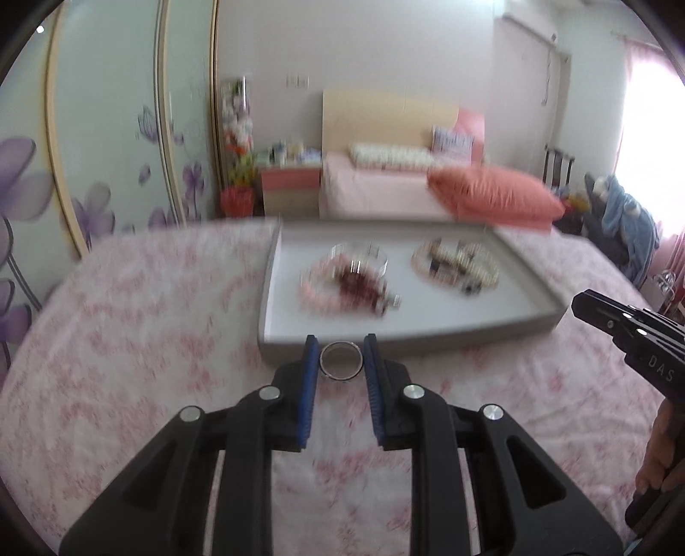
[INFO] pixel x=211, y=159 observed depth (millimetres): 1767
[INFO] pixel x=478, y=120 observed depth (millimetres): 1860
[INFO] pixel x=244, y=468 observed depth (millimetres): 45
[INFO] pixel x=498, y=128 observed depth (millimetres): 1949
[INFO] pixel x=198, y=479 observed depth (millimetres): 45
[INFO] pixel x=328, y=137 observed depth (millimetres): 1886
